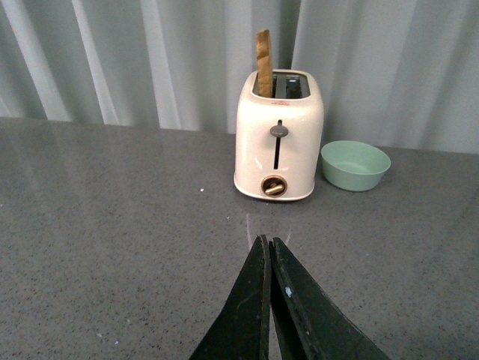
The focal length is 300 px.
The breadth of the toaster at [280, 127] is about 120 mm.
